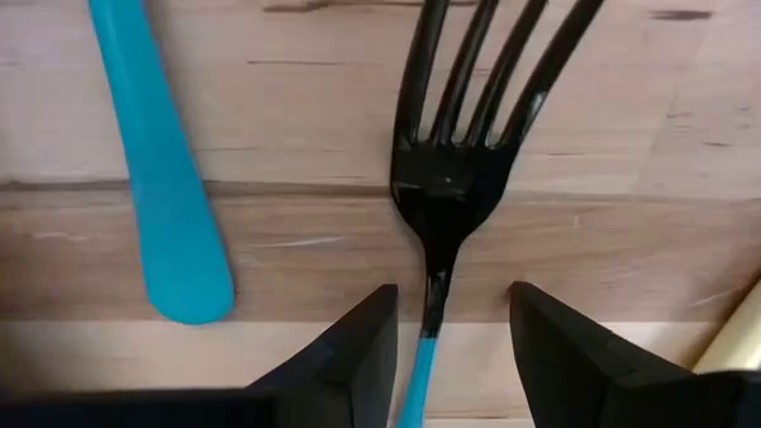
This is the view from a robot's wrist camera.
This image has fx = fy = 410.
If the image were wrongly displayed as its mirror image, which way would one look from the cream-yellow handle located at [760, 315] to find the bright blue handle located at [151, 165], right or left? Right.
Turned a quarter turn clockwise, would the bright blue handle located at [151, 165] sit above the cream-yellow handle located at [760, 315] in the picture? Yes.
